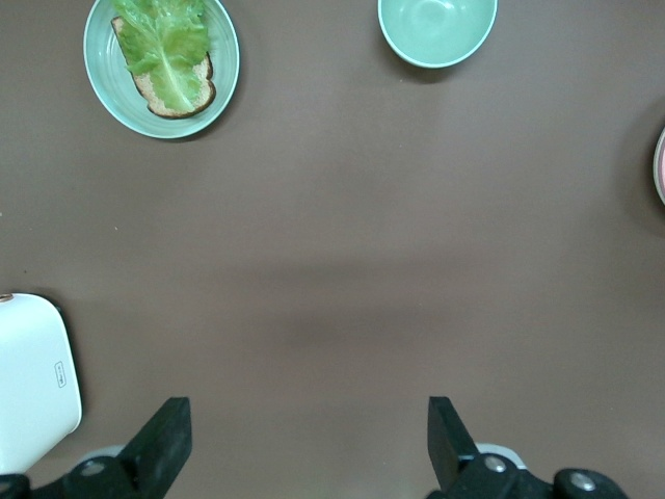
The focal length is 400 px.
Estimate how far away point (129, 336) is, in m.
0.606
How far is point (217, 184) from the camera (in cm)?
55.5
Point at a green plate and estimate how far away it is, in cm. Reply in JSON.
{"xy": [111, 80], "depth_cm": 52.4}
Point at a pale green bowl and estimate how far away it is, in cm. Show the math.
Position in the image: (432, 33)
Edges: (383, 34), (488, 34)
Apparent size = 488 - 383 = 105 px
True size ≈ 12.1 cm
Depth = focal length * true size / apparent size = 400 * 12.1 / 105 = 46.1 cm
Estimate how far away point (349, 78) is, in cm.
52.1
